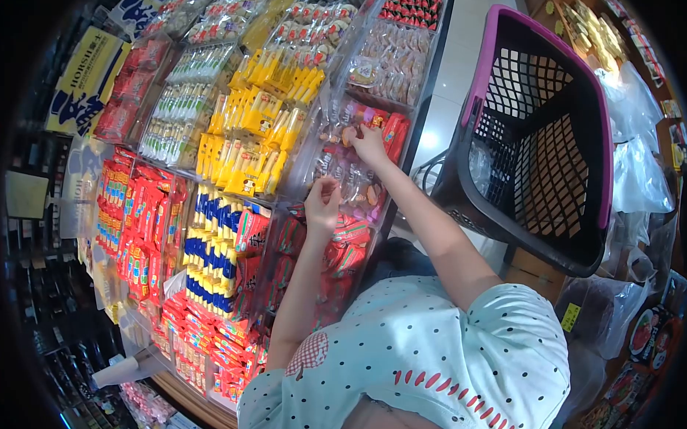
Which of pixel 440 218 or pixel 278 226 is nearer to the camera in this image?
pixel 440 218

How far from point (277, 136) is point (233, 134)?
8.6 centimetres

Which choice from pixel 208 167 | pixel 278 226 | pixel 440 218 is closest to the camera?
pixel 440 218

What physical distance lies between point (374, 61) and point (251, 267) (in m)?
0.577

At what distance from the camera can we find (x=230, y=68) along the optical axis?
0.375 metres

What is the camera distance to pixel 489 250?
147.3 centimetres

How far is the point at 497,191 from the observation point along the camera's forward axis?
672 millimetres

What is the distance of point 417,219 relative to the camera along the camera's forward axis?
0.364 meters

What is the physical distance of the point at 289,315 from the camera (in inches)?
14.77

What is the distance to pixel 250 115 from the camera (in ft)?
1.211

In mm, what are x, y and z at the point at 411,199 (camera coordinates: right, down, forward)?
(114, -26, 370)

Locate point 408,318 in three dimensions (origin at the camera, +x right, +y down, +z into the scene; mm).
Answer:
(68, 110, 215)

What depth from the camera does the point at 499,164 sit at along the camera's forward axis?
679mm

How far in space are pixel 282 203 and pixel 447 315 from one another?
17.99 inches

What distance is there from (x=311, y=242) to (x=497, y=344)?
1.043 feet

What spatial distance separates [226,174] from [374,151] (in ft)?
0.917

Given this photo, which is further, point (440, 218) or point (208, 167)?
point (208, 167)

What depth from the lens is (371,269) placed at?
2.064 ft

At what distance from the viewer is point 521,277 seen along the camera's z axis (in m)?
0.985

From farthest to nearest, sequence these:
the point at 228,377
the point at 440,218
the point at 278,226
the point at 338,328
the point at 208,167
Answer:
the point at 228,377 > the point at 278,226 > the point at 208,167 > the point at 440,218 > the point at 338,328

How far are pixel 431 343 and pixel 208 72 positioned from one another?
582mm

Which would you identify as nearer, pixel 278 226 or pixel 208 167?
pixel 208 167

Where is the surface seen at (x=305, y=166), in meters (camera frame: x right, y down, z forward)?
(-0.092, -0.117, 0.539)
